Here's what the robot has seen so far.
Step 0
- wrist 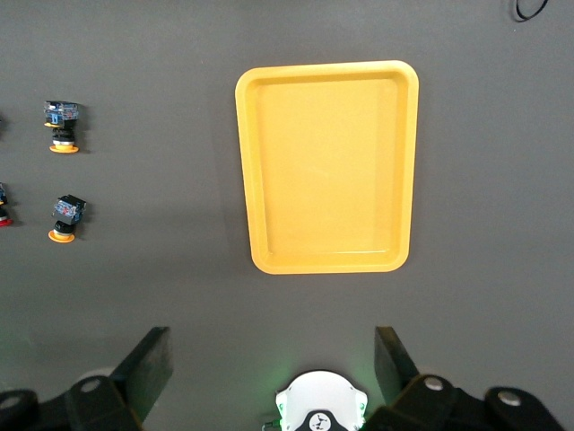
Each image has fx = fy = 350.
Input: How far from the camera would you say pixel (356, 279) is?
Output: 63.0 cm
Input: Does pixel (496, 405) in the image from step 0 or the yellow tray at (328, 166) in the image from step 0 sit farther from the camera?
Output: the yellow tray at (328, 166) in the image from step 0
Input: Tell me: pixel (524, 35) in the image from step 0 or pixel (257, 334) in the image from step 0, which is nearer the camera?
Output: pixel (524, 35) in the image from step 0
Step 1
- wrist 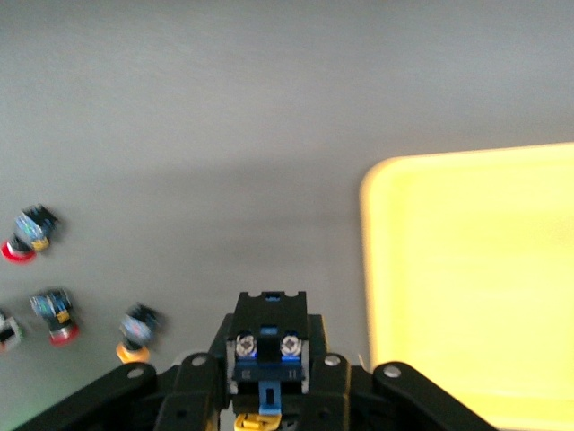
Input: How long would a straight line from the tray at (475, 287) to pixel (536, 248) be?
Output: 7.2 cm
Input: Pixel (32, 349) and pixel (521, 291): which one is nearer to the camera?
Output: pixel (521, 291)
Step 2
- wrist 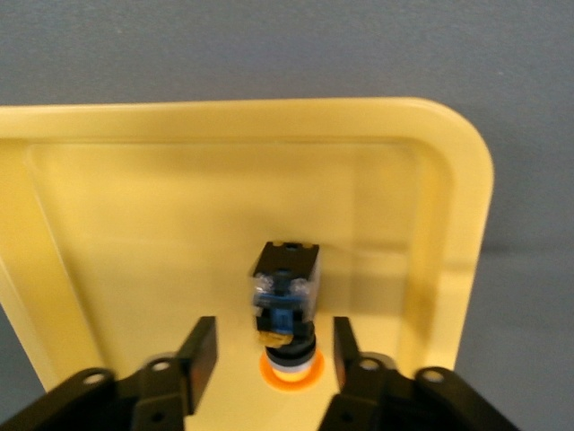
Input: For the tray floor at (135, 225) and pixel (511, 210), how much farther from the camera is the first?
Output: 3.9 cm
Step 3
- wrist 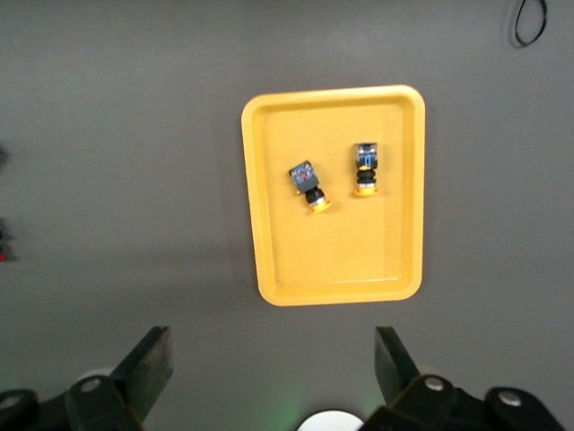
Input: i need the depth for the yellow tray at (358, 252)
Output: 57.7 cm
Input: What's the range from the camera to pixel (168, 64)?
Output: 51.5 cm
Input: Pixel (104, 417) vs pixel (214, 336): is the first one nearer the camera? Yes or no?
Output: yes
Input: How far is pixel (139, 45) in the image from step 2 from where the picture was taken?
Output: 16.1 cm
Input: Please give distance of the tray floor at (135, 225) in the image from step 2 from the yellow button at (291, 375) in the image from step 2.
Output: 12.3 cm
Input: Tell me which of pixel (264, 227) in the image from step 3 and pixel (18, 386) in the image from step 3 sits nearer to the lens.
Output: pixel (264, 227) in the image from step 3
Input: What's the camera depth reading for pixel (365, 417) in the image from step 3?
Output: 65.8 cm
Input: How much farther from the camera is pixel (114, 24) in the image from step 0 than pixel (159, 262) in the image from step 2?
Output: 29.8 cm
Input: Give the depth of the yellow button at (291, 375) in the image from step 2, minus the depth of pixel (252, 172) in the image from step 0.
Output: -35.7 cm
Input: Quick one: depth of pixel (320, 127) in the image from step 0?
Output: 54.1 cm
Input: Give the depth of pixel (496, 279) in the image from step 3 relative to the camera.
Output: 58.0 cm
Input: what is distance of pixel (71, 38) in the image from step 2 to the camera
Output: 16.5 cm
